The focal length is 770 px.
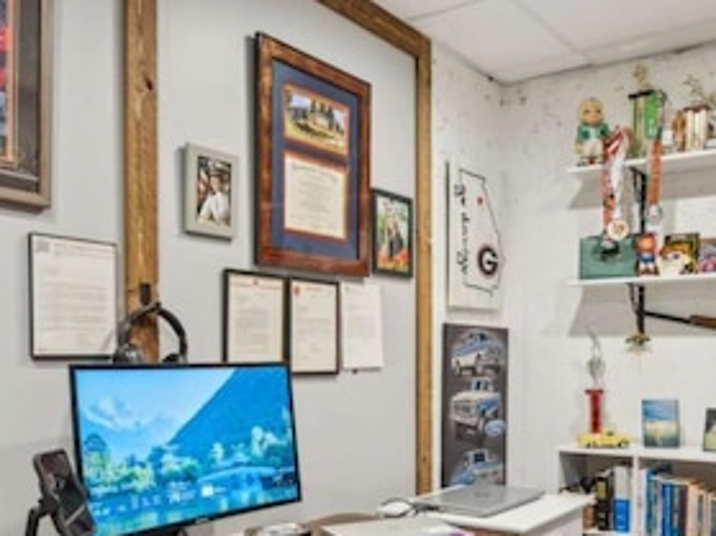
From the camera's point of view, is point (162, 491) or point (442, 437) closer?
point (162, 491)

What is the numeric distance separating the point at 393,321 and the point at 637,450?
112 cm

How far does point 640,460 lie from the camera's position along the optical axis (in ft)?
9.80

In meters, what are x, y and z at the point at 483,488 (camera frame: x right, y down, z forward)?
(0.46, 0.81, 2.71)

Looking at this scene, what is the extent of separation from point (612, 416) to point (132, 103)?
7.67ft

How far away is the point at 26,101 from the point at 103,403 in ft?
2.36

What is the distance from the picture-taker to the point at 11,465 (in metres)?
1.73

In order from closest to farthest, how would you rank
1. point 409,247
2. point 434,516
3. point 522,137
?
point 434,516, point 409,247, point 522,137

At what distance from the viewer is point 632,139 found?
3.27m

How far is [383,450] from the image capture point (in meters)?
2.79

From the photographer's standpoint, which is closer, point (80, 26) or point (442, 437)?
point (80, 26)

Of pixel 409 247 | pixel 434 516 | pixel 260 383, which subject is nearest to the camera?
pixel 260 383

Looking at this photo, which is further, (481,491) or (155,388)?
(481,491)

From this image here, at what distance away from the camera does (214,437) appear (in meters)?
1.80

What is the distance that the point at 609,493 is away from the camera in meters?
3.00

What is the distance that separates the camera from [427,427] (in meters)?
3.00

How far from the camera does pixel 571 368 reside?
134 inches

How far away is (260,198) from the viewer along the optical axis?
7.78 ft

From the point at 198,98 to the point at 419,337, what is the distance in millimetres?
1259

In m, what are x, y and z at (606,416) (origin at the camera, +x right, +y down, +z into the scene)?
(1.11, 0.66, 3.29)

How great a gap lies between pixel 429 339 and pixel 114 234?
1.43 metres

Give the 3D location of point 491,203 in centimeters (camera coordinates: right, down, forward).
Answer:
(63, -28, 358)

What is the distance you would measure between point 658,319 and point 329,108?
165cm
